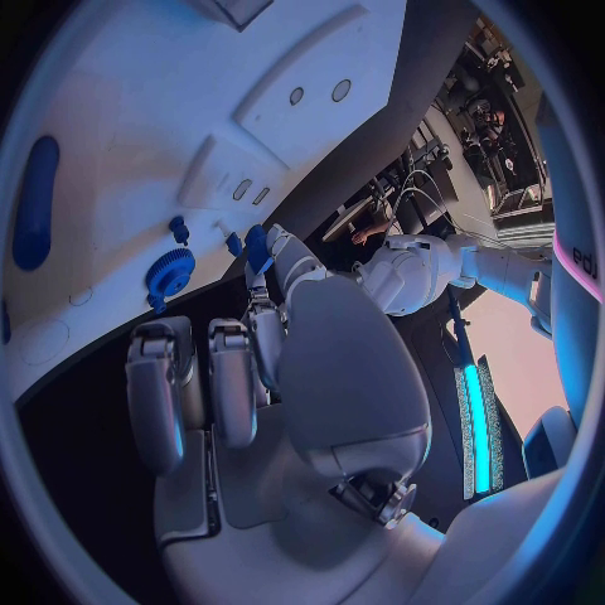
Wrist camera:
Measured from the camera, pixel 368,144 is 0.25 m away.
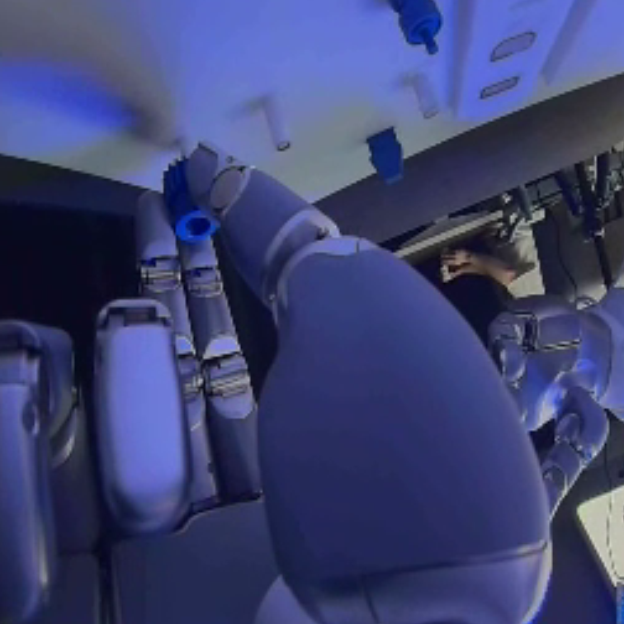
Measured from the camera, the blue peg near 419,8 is 0.09 m away.
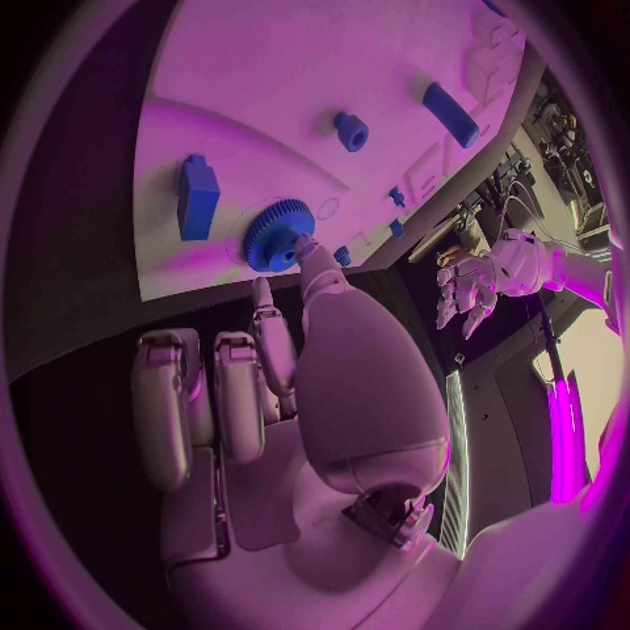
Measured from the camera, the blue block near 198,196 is 0.05 m away.
